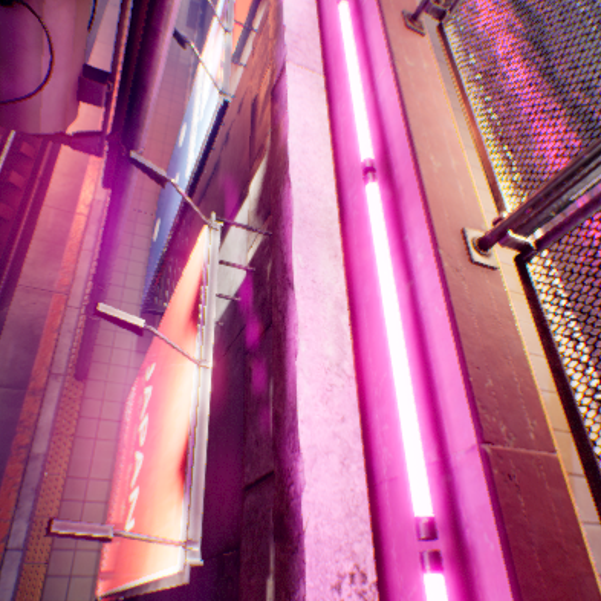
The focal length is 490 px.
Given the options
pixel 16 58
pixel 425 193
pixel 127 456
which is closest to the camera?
pixel 425 193

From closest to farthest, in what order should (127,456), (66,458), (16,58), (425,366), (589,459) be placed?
(589,459) → (425,366) → (16,58) → (127,456) → (66,458)

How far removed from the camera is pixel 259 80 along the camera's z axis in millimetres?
6354

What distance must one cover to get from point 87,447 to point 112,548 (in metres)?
2.96

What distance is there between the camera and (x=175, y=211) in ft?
21.1

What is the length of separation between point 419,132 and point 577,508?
2997 mm

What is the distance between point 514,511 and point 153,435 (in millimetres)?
3216

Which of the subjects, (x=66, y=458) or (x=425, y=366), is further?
(x=66, y=458)

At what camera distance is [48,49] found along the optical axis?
3331mm

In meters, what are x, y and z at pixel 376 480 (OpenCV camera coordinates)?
(0.44, 1.06, 2.87)

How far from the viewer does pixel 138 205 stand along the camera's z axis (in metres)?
11.0

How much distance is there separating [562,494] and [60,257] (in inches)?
374

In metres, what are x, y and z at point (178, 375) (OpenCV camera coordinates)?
(-0.99, 0.61, 3.89)

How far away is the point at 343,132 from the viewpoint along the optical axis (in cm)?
442

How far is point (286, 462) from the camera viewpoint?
2803mm

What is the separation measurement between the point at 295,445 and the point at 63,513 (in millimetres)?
6343

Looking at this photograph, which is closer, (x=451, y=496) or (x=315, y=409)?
(x=451, y=496)

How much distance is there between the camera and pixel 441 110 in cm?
379

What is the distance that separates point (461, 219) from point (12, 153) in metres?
11.9

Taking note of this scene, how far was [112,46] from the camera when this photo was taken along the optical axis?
1339cm

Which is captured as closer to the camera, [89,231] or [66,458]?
[66,458]

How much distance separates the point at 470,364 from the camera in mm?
2478

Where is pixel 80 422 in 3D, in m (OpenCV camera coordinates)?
(-3.74, 2.08, 8.09)
